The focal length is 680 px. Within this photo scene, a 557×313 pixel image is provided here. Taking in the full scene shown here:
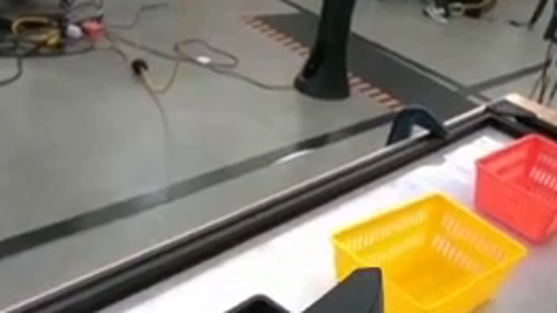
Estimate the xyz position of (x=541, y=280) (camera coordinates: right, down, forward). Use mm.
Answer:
(259, 123, 633)

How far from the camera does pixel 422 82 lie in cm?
342.7

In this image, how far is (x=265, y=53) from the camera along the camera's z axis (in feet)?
11.204

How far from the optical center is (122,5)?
364.4 cm

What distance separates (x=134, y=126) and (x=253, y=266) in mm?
2065

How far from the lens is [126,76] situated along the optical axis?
2939mm

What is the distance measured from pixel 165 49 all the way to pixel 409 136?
2526 mm

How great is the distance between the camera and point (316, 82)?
3073 mm

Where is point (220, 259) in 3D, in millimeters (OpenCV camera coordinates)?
(-48, 90, 606)

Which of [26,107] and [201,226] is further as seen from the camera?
[26,107]

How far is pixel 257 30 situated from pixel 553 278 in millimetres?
3142

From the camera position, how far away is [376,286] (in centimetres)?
9.8

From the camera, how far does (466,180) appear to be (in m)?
0.801

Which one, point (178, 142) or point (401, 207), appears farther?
point (178, 142)

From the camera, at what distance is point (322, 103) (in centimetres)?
300.9

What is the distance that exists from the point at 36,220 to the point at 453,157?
4.894 ft

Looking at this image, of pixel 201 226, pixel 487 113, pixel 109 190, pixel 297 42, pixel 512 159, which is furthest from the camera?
pixel 297 42

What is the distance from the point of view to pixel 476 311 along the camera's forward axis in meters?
0.579

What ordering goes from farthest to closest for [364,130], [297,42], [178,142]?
1. [297,42]
2. [364,130]
3. [178,142]

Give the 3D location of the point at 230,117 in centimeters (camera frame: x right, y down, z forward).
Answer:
(-17.7, -15.0, 276.2)

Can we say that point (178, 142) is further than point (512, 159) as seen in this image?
Yes

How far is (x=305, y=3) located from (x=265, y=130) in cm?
169.4

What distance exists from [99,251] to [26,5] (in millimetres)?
1737
